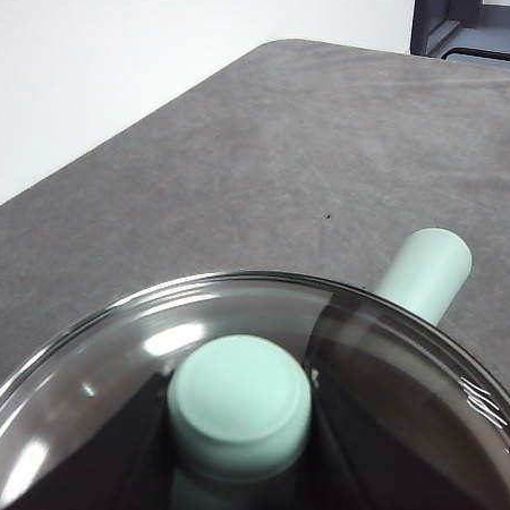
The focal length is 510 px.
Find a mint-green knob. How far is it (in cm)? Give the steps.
Position in the image: (239, 408)
Opposite edges: (239, 334), (239, 482)
Size in pixels = 482 - 334 = 148 px
True size ~ 3.0 cm
Distance from the camera = focal length * true size / size in pixels = 510 * 3.0 / 148 = 10.3 cm
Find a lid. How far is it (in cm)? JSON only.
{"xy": [410, 376], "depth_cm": 16.5}
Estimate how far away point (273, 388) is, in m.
0.11
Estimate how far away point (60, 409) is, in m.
0.16
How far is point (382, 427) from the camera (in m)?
0.09
